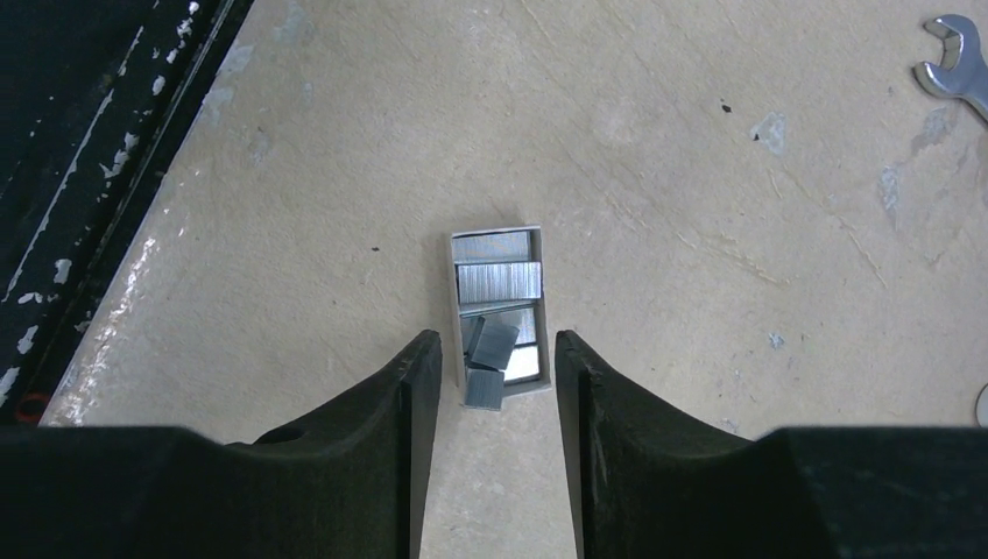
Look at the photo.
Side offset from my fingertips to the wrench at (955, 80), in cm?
right: 20.1 centimeters

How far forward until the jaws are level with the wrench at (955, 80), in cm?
12.8 centimeters

